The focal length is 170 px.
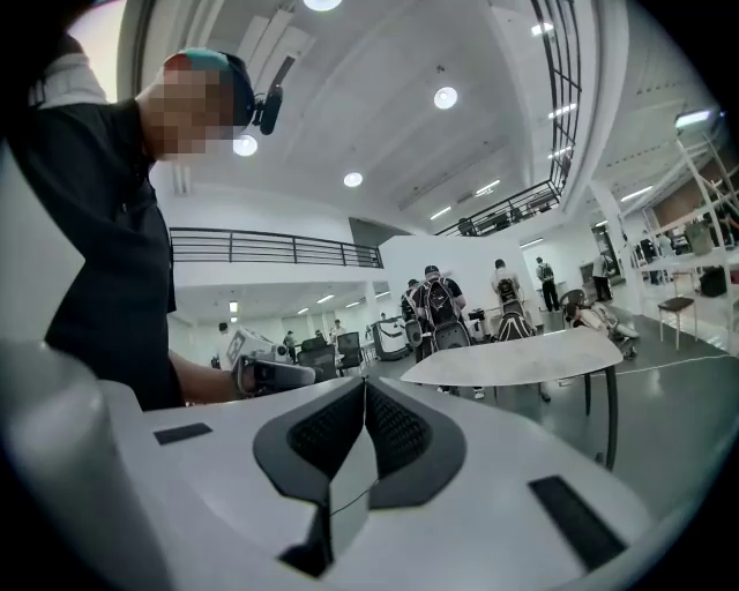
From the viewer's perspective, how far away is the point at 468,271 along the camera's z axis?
13.184 feet

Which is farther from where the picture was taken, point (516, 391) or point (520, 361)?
point (516, 391)

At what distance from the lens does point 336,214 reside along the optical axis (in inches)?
223.48

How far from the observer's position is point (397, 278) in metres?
5.639

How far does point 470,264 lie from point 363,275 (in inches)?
120.67

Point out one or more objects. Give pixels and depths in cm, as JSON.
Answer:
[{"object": "table", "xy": [508, 358], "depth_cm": 78.9}]

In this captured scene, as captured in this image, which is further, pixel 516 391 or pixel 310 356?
pixel 310 356

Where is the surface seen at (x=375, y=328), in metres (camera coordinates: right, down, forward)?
(0.185, 0.949, 4.566)

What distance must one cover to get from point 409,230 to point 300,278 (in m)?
5.884

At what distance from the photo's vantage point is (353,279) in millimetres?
5101

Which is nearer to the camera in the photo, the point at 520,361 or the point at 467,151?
the point at 520,361

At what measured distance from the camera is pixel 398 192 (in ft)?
20.667

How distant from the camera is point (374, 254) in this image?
21.291 ft

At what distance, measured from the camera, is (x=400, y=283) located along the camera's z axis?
5.583 m

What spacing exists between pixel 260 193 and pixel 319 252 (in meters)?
2.453

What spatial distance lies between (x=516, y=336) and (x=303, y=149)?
581.2cm

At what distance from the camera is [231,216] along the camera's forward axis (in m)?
3.442

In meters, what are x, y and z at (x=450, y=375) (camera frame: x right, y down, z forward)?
(0.450, 0.456, 0.850)
